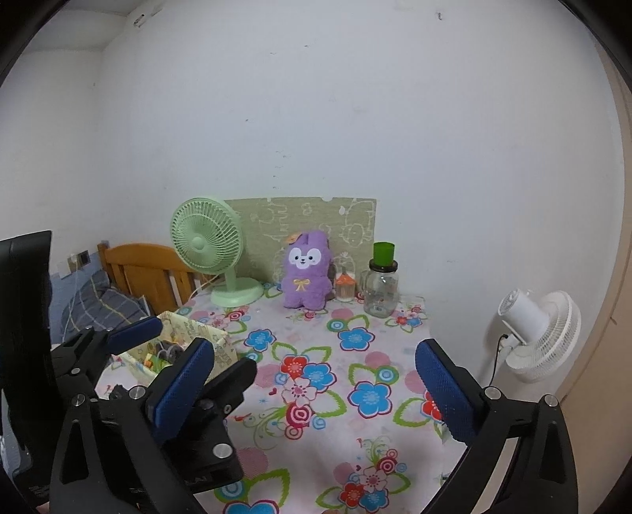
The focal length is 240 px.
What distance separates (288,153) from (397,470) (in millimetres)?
766

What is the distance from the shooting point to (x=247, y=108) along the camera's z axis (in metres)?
0.61

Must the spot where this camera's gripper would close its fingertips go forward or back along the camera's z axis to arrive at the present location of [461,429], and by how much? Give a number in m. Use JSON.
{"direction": "back", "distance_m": 0.070}

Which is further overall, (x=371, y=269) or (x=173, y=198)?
(x=173, y=198)

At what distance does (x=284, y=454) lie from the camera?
0.28 m

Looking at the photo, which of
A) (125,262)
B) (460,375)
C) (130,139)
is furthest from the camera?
(125,262)

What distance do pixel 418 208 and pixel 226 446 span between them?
26.55 inches

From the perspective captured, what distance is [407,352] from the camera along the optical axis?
18.80 inches

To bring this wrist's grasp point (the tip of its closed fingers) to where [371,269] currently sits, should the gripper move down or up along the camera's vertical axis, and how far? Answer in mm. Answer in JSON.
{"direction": "up", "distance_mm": 40}

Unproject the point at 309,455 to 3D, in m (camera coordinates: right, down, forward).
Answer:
(-0.008, 0.268, 0.280)

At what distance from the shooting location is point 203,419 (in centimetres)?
7.9

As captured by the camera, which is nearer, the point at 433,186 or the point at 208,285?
the point at 433,186

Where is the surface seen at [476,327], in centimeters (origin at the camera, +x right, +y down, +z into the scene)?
(55.6, 19.6, 68.7)

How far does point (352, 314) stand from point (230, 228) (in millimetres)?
379

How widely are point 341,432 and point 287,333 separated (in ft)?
0.95

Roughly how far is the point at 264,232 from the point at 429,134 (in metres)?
0.58

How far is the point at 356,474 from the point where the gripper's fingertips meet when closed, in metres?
0.28

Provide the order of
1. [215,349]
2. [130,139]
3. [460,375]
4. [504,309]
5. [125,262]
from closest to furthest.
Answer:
[460,375] < [215,349] < [504,309] < [130,139] < [125,262]

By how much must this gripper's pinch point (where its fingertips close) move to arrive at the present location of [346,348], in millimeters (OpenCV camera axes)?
(68, 132, 376)

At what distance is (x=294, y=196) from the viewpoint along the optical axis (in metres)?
0.69

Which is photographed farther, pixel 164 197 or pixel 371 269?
pixel 164 197

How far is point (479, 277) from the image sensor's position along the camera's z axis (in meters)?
0.63

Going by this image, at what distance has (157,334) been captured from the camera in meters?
0.17

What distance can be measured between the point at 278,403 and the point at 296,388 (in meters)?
0.04

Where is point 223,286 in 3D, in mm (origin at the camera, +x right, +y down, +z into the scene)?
(-293, 51, 749)

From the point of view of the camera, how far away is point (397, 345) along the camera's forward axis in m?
0.50

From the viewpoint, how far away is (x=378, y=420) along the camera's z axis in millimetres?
332
